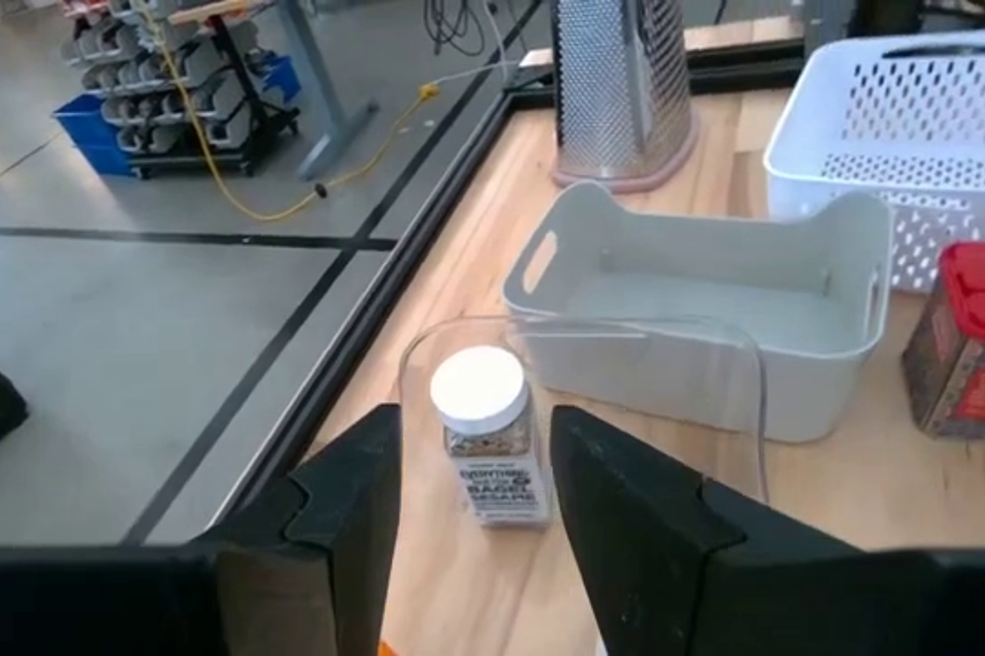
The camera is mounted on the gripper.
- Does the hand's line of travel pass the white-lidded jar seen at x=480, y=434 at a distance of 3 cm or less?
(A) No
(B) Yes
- A
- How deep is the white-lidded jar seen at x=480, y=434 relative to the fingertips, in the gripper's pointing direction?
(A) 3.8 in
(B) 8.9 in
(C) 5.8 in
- C
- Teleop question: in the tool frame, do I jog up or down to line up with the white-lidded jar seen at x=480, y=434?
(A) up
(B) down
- B
